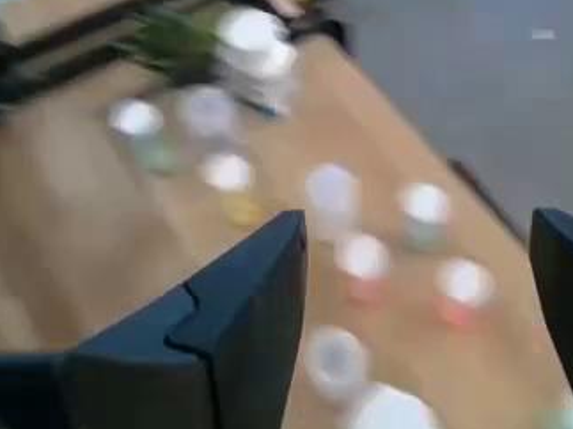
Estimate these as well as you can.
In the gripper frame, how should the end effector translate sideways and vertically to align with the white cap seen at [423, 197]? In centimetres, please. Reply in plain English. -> The gripper should go 2.1 centimetres to the right and 11.0 centimetres down.
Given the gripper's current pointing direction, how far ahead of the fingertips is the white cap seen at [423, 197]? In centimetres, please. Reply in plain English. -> 23.2 centimetres.
